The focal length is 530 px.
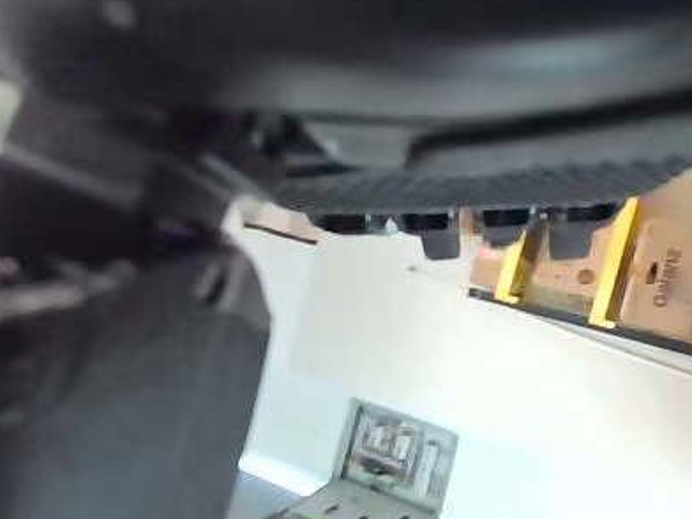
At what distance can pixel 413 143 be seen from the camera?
0.211ft

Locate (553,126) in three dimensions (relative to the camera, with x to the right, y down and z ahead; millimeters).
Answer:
(23, -15, 59)

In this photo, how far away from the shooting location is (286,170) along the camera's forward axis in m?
0.068

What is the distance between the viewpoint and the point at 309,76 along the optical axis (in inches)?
2.16

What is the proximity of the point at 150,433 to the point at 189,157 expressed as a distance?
3.0cm

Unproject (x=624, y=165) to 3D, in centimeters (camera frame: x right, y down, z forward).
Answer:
(3.5, -1.2, 6.6)

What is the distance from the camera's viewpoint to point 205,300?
0.062 meters

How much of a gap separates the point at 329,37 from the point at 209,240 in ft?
0.083

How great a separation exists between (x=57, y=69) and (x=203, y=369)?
33 mm

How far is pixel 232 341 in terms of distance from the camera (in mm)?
67

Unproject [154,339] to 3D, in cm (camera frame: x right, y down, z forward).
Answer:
(-1.9, 0.8, 5.6)

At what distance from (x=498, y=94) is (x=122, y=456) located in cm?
5.3

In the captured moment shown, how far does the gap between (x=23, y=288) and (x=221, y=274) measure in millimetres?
21

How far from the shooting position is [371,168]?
0.229ft

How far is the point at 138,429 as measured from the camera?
0.188ft

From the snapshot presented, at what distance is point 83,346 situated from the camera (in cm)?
5.0

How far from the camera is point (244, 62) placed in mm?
54
